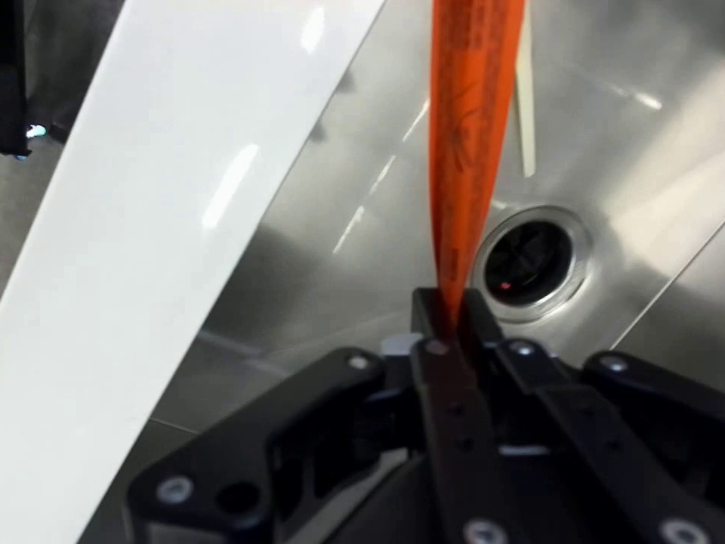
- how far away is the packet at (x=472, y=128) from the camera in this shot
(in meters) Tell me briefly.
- Seen from the camera, the packet at (x=472, y=128) lies at a depth of 0.135 meters.
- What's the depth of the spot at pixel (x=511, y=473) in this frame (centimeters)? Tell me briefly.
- From where the picture was taken, the spot at pixel (x=511, y=473) is about 9.3 centimeters away.
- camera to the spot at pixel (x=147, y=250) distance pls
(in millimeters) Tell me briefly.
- Along the camera's viewing axis, the spot at pixel (x=147, y=250) is 249 millimeters out.
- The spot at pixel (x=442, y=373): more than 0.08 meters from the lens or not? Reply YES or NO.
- YES.
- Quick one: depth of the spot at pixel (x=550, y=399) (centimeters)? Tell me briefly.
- The spot at pixel (x=550, y=399) is at a depth of 10.3 centimeters.
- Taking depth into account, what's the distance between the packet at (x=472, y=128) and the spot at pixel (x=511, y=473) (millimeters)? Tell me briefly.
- The estimated distance from the spot at pixel (x=511, y=473) to the packet at (x=472, y=128) is 80 millimeters.
